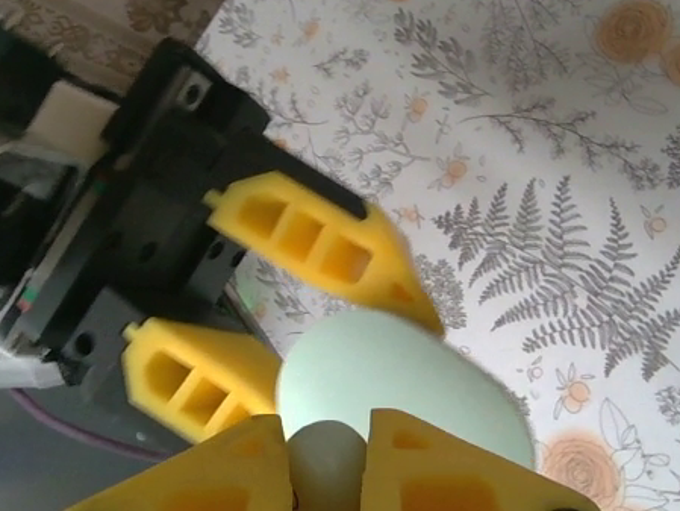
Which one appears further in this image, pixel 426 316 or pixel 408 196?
pixel 408 196

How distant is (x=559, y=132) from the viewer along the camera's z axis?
1.179ft

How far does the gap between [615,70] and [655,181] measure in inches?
2.80

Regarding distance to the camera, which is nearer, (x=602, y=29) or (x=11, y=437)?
(x=602, y=29)

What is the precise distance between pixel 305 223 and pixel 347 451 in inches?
2.89

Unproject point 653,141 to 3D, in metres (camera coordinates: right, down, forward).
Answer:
(0.173, -0.063, 0.328)

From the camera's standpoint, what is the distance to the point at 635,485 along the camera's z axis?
313 millimetres

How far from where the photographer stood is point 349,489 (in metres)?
0.082

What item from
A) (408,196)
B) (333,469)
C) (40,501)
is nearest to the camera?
(333,469)

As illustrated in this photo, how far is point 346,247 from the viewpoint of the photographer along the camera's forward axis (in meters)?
0.146

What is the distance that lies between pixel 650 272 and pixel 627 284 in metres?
0.013

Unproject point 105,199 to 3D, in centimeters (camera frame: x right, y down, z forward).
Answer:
(-6.1, -1.5, 15.1)

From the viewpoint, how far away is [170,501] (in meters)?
0.070

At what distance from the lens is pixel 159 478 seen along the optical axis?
0.072 meters

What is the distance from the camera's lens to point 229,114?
0.565 feet

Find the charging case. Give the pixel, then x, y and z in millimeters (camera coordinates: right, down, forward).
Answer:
[411, 387], at (15, 28, 129)

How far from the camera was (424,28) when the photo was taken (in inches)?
16.81

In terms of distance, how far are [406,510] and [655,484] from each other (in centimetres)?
29.2
